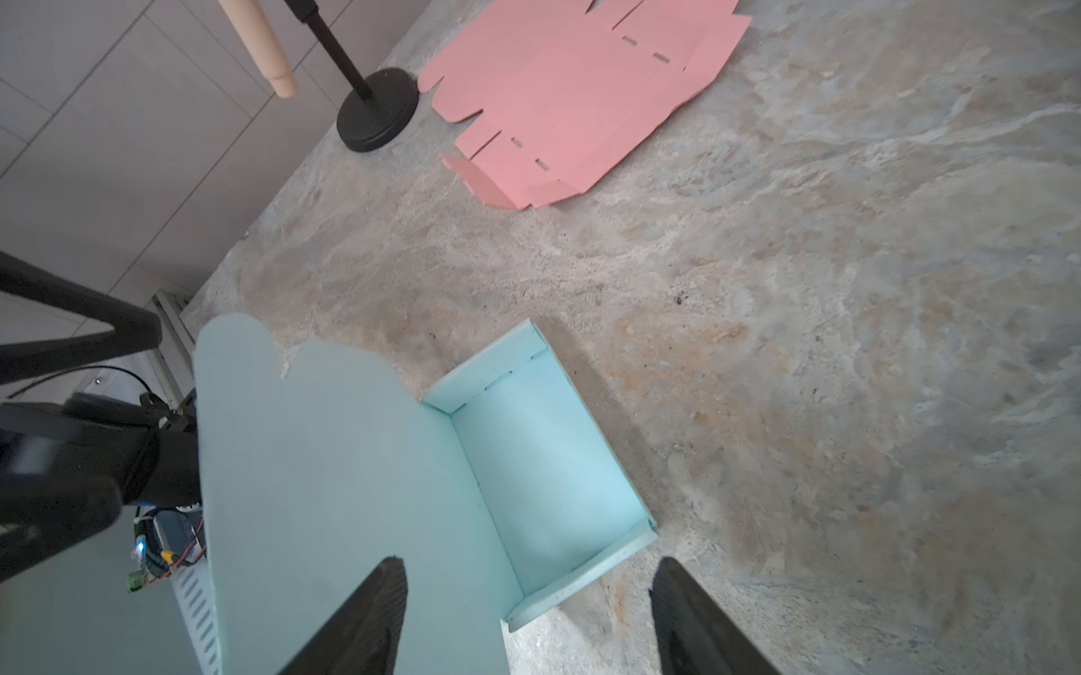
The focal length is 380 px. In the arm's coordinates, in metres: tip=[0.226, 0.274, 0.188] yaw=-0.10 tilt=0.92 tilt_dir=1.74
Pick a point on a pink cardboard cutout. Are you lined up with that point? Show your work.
Pink cardboard cutout: pixel (576, 78)
Going straight down, the gripper lands at: (597, 555)
Offset right in the picture ≈ 0.013 m (as if seen from straight overhead; perspective puts the point's pixel left of the landing spot)
Offset up in the picture ≈ 0.412 m
Picture right, in the arm's axes = (cos(yaw), sin(yaw)) = (cos(-0.10), sin(-0.10)) = (0.995, -0.100)
Picture up, in the arm's axes = (-sin(yaw), cos(yaw)) = (0.100, 0.995)
Move = offset right × picture right + offset up × picture up = 0.013 × (0.995, -0.100) + 0.412 × (0.100, 0.995) = (0.054, 0.409) m
Target = tip + move = (0.226, 0.274) + (0.054, 0.409) = (0.280, 0.683) m
Length of the move = √(0.054² + 0.409²) = 0.413 m
Lined up (within 0.02 m)? 0.413 ≥ 0.02, so no
